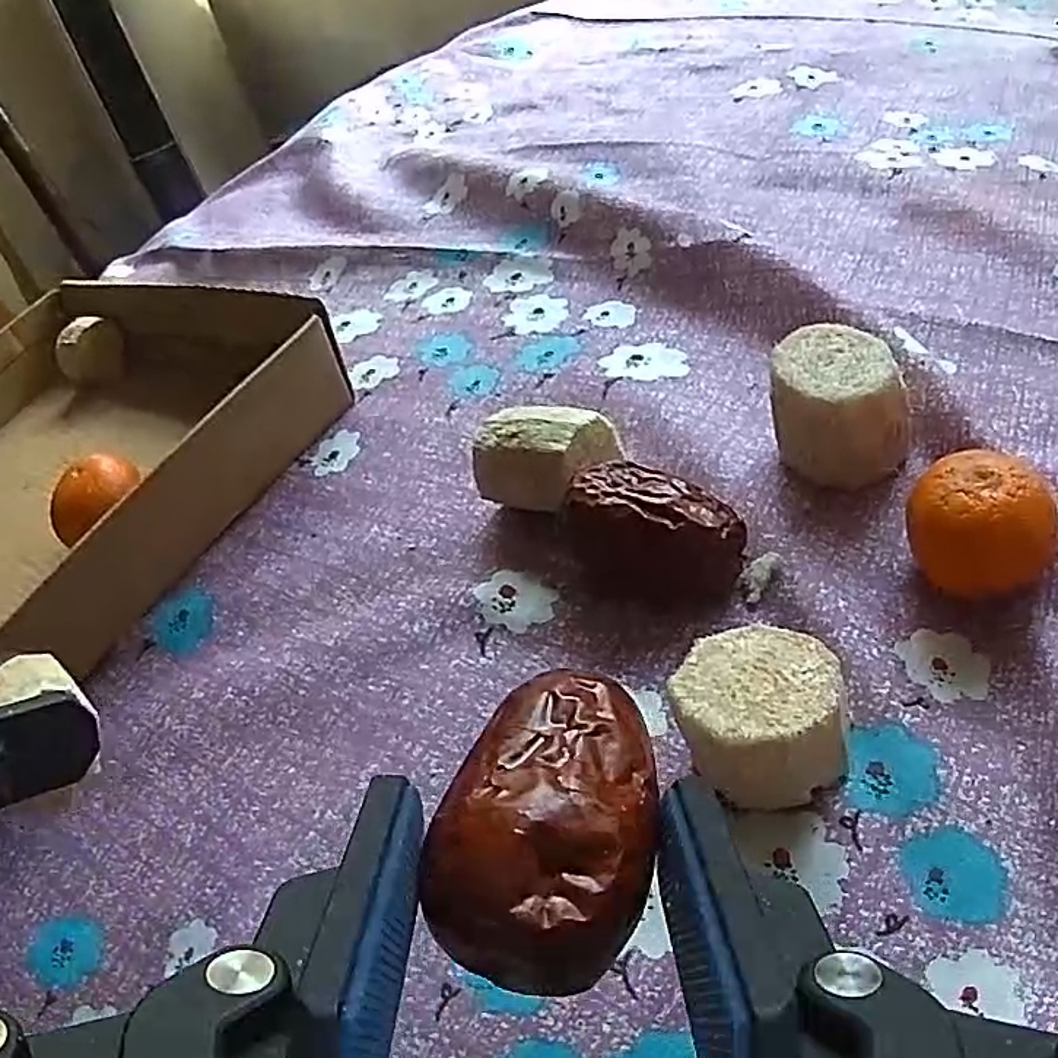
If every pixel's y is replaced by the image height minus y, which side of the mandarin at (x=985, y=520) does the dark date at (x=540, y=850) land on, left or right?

left

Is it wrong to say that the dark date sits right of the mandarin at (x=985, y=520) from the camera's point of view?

yes

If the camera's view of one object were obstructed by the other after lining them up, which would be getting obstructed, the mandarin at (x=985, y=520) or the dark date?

the mandarin

